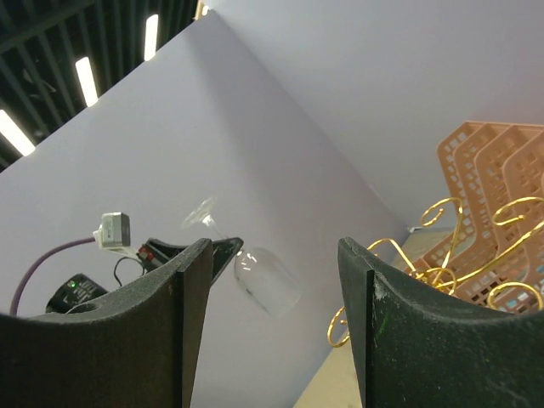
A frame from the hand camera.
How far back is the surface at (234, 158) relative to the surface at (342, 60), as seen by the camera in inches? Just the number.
5.5

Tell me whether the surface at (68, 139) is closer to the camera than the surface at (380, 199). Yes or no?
Yes.

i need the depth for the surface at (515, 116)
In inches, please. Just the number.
24.7

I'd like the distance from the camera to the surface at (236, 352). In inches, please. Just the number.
34.1

